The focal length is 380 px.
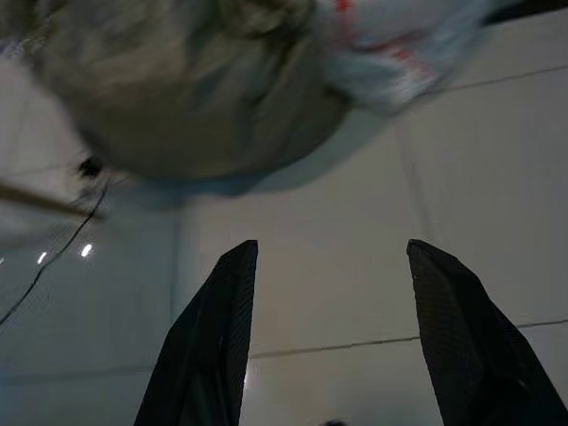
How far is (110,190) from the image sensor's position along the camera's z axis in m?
1.017

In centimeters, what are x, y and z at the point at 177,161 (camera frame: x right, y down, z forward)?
(-21.9, -10.7, 78.8)

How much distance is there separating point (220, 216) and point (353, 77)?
457mm

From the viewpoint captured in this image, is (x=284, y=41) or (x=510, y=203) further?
(x=510, y=203)

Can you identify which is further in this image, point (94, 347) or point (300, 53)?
point (94, 347)

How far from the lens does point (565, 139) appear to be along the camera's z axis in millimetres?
805

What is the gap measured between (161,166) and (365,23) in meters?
0.535

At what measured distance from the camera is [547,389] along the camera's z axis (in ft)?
0.211

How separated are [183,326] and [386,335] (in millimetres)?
724

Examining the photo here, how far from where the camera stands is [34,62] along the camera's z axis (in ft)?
2.154

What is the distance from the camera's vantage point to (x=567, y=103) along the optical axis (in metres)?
0.826

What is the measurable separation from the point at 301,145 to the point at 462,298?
0.813 meters

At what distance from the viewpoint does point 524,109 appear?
2.767 feet

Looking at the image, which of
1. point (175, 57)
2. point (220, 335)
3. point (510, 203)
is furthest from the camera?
point (510, 203)

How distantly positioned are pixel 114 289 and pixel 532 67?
1.108 meters

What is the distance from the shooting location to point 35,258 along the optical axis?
0.985 m

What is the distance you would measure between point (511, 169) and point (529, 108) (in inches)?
6.28

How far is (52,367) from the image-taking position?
875mm

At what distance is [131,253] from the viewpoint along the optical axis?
0.929 meters

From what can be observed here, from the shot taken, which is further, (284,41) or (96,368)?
(96,368)

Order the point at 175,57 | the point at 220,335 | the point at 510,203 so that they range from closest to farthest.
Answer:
the point at 220,335, the point at 175,57, the point at 510,203

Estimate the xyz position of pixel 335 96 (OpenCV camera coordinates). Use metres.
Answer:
(0.124, -0.281, 0.915)

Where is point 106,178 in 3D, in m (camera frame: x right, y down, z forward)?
(-0.477, -0.092, 1.033)
